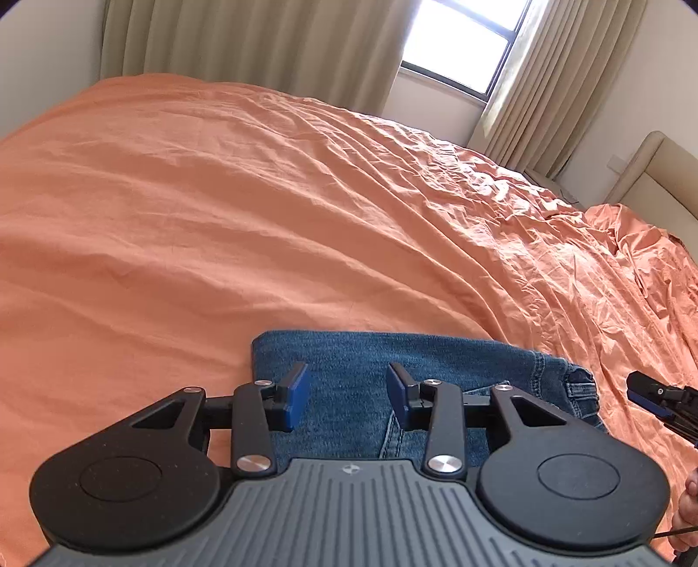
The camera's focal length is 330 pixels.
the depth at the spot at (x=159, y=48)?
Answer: 1.033 metres.
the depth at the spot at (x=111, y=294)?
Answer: 0.225 metres.
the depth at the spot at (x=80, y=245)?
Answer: 0.231 metres.
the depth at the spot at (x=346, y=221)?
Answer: 0.386 metres.
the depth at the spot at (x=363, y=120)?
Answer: 0.757 metres.
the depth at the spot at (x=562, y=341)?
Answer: 0.391 metres.
